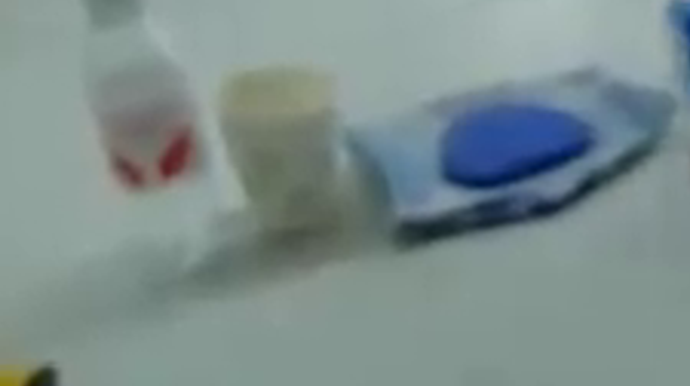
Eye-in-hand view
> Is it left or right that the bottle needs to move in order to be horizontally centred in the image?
right
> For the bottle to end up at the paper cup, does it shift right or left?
right
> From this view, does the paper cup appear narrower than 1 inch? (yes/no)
no
